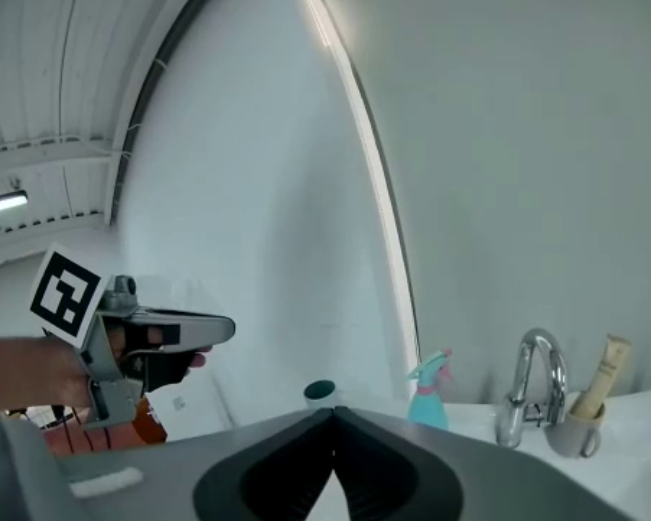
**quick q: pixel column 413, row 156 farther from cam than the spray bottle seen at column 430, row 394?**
yep

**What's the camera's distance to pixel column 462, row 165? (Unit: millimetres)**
approximately 445 millimetres

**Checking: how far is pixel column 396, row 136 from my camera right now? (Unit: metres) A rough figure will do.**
approximately 0.52 metres

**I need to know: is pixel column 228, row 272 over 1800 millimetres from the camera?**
nope

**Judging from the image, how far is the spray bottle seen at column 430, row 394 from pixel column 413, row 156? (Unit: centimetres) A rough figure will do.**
approximately 52 centimetres

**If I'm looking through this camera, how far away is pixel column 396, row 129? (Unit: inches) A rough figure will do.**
approximately 20 inches

